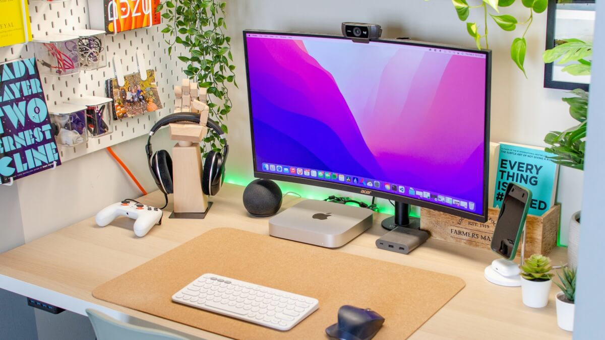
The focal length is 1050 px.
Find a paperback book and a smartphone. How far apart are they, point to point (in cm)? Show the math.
Paperback book: at (527, 175), depth ~ 231.4 cm
Smartphone: at (511, 220), depth ~ 218.3 cm
Gap in the image plane ~ 11.3 cm
Depth gap = 231.4 - 218.3 = 13.1 cm
Straight-line distance = sqrt(gap in the image plane**2 + depth gap**2) = sqrt(11.3**2 + 13.1**2) = 17.3 cm
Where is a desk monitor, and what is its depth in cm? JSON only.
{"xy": [372, 118], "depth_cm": 232.1}
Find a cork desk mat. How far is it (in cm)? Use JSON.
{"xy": [283, 273], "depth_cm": 223.0}
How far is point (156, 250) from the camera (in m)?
2.37
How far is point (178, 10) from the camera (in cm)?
259.8
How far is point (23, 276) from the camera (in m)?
2.26
